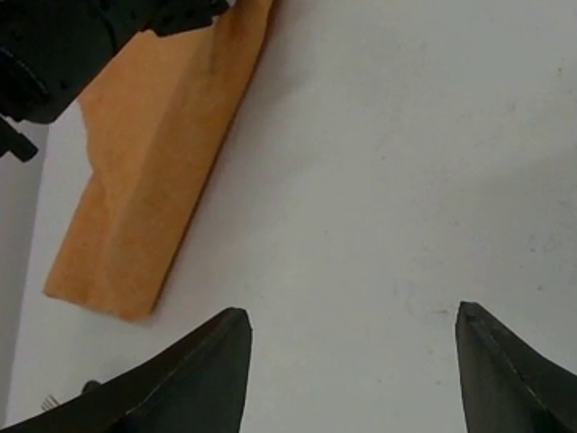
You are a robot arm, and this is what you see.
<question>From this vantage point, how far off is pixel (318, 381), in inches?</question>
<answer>13.8</answer>
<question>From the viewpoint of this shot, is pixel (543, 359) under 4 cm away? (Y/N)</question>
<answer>N</answer>
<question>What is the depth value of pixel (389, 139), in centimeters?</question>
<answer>34.7</answer>
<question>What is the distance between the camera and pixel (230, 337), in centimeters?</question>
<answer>13.0</answer>
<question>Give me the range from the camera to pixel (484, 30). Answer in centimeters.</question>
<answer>31.1</answer>
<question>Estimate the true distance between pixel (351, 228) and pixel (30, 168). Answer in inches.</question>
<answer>26.5</answer>
